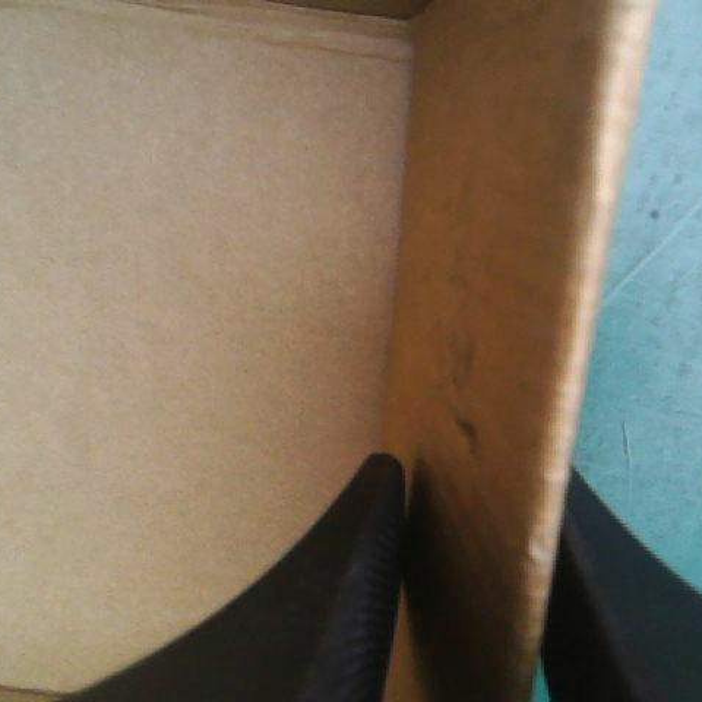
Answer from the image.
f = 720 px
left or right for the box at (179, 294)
left
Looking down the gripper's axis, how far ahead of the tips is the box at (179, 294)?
5.9 centimetres
